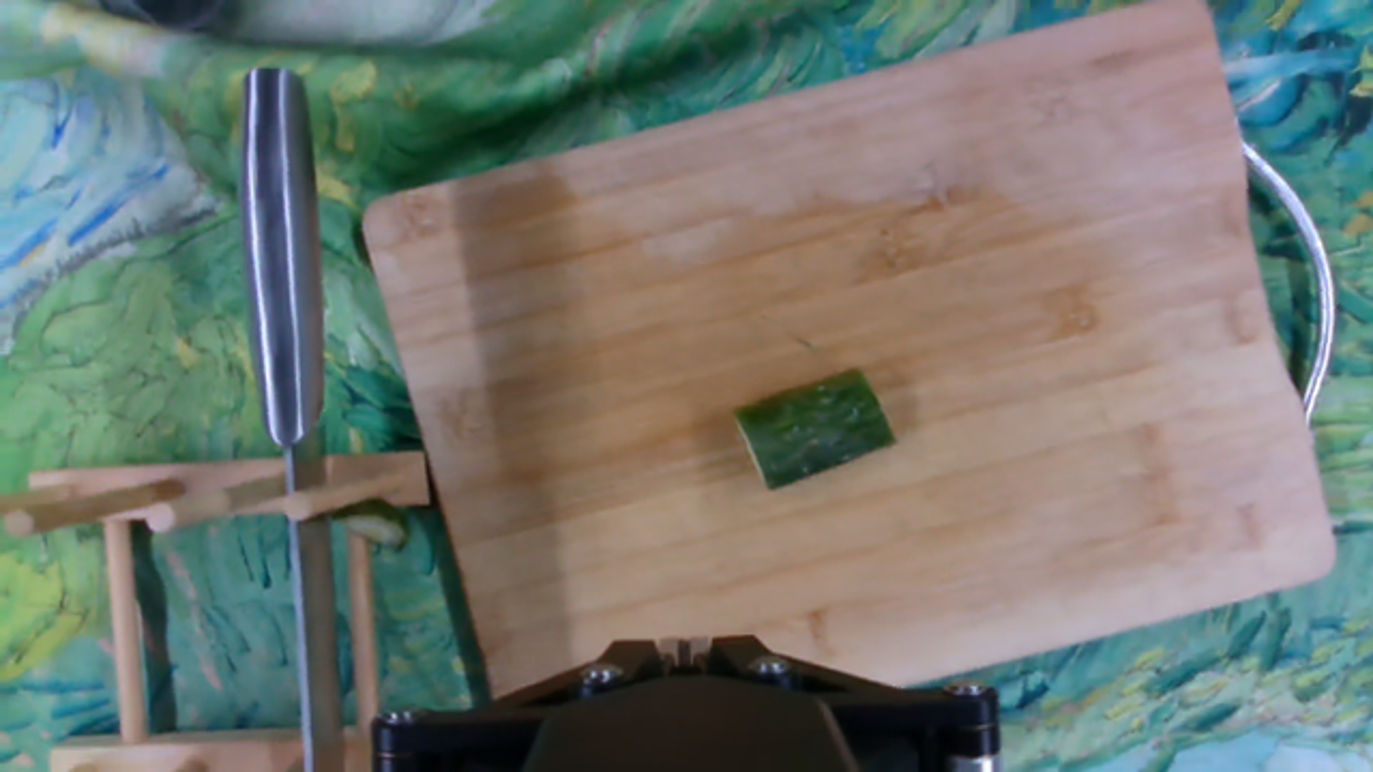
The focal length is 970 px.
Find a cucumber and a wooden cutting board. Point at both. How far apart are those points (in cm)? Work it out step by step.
Cucumber: at (816, 429), depth ≈ 36.1 cm
Wooden cutting board: at (1030, 236), depth ≈ 37.6 cm
Difference in the image plane ≈ 11.3 cm
Depth difference = 37.6 - 36.1 = 1.5 cm
Total distance = sqrt(difference in the image plane^2 + depth difference^2) = sqrt(11.3^2 + 1.5^2) = 11.4 cm
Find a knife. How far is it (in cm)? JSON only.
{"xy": [282, 256], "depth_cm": 29.8}
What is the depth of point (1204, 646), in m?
0.402
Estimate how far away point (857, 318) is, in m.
0.378
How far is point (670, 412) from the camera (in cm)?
37.9
